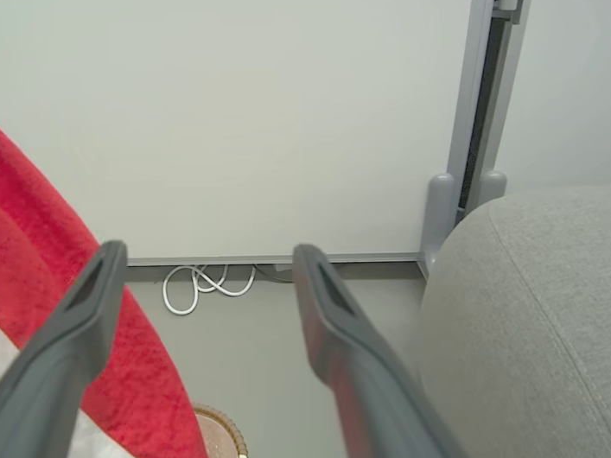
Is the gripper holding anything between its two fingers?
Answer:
No, nothing is held.
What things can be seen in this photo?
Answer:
There are two gripper fingers, red and white fabric, a grey upholstered piece, white panels with grey frames, a looped white cable, and part of a round item with a tan rim on a grey floor.
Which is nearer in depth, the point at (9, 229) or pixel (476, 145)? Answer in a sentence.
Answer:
It's the point at (9, 229).
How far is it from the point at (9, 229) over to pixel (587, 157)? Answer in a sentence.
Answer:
It comes to 84.2 centimetres.
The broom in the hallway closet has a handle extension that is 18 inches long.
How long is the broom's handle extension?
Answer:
The broom's handle extension is 18 inches long.
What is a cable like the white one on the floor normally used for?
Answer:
It is normally used to carry power or data to a device.
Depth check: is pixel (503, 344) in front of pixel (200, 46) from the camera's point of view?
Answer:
yes
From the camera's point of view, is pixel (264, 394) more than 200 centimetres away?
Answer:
no
